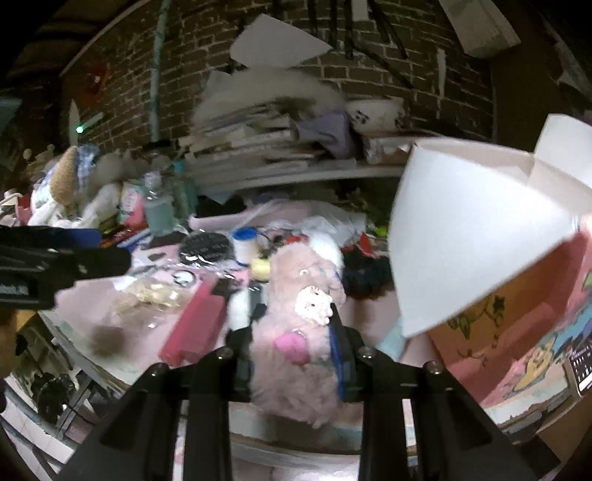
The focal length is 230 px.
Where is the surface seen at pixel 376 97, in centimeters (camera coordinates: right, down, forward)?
(23.5, -44.4, 52.0)

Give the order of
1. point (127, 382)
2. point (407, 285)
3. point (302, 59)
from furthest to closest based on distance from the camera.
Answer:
point (302, 59) > point (127, 382) > point (407, 285)

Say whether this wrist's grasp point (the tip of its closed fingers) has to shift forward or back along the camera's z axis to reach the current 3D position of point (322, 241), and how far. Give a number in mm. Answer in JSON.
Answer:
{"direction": "forward", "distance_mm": 58}

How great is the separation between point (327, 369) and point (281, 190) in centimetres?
32.3

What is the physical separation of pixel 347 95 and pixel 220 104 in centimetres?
36.1

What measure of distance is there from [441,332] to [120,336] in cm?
26.2

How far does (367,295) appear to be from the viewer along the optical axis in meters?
0.19

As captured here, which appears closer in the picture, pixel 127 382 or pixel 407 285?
pixel 407 285

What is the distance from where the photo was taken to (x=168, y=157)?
0.51m

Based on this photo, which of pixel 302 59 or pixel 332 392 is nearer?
pixel 332 392

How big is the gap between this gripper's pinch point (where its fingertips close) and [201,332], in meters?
0.07

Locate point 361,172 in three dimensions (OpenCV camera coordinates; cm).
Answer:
(9.6, -11.3, 30.9)

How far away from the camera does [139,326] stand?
0.16 metres

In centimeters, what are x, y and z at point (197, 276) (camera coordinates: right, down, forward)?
(-10.9, 2.9, 23.4)

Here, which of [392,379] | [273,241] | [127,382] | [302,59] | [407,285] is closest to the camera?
[392,379]

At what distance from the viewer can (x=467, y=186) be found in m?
0.07

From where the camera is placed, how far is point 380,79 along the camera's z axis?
489 mm

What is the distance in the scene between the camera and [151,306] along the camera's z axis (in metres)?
0.19

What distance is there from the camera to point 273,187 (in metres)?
0.37

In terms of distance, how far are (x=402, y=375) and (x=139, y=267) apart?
304mm

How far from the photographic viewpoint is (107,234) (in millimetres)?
294

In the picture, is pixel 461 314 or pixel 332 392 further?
pixel 461 314

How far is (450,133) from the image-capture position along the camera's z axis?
333mm

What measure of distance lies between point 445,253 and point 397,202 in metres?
0.09

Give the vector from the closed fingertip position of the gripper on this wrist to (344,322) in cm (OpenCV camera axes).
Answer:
(3.8, 2.2, 4.5)

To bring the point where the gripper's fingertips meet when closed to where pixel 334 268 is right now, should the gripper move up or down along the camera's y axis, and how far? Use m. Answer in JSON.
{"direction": "up", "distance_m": 0.026}

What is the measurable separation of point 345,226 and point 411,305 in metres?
0.25
